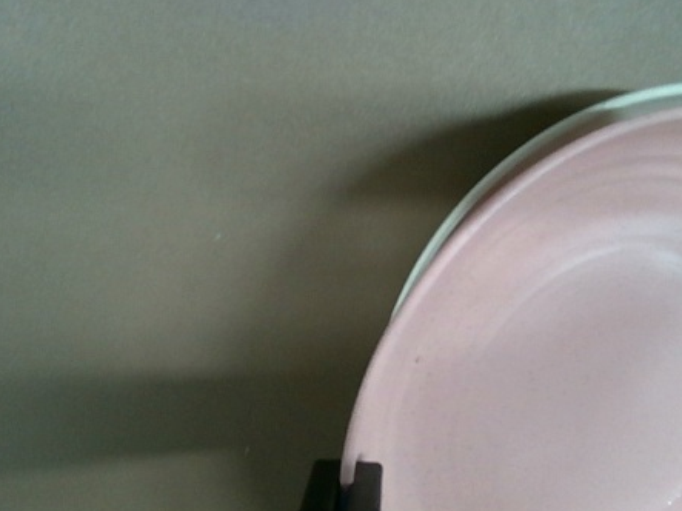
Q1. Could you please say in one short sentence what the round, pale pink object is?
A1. It is a plate or shallow bowl.

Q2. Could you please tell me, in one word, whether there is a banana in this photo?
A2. No.

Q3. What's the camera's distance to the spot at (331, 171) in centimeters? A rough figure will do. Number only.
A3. 18

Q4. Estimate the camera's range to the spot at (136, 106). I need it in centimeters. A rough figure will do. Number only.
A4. 17

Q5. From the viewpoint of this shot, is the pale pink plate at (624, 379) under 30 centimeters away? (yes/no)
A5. Yes.

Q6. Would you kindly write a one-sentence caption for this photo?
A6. A dark gripper reaches the rim of a pink dish stacked on a paler one.

